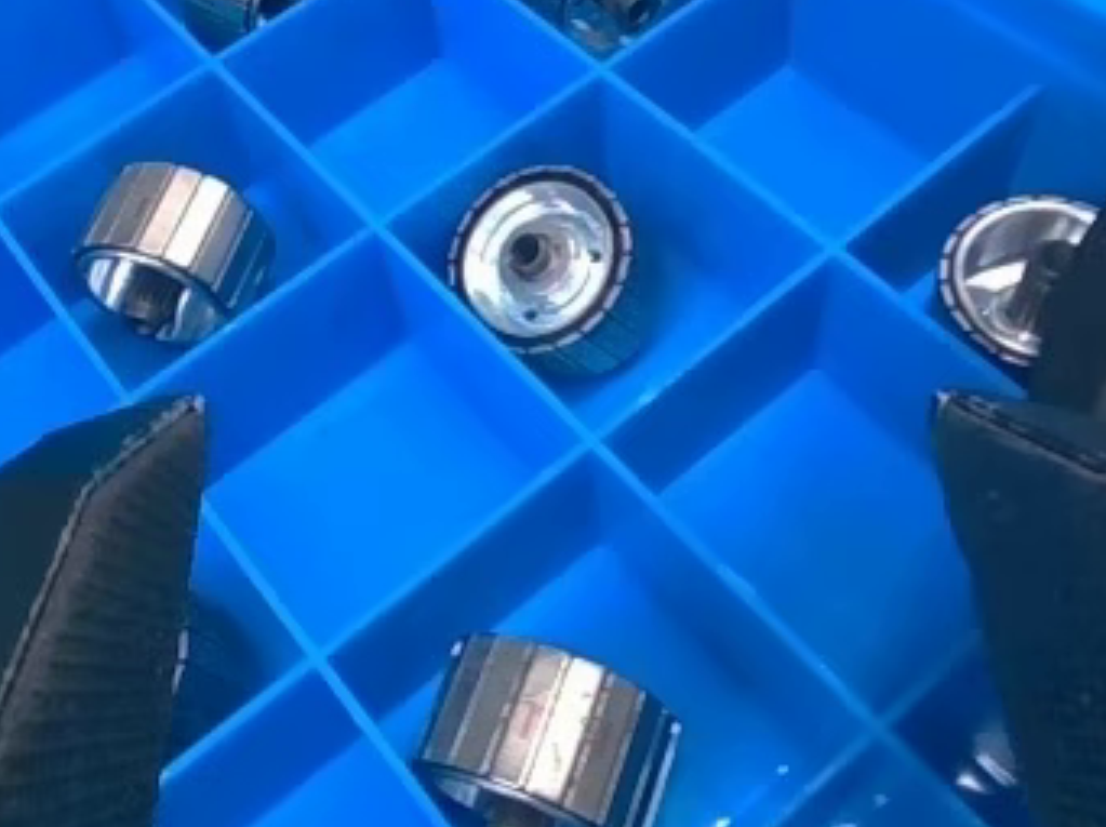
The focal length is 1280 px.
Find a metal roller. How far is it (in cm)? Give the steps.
Location: (176, 254)
Opposite edges: (135, 329), (217, 178)
Apparent size = √((217 - 135)² + (329 - 178)²) = 172 px
Physical size ≈ 3.3 cm
Distance from the camera = focal length · physical size / apparent size = 1280 · 3.3 / 172 = 24.6 cm
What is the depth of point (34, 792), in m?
0.065
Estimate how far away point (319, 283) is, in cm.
22.2
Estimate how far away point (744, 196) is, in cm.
21.5
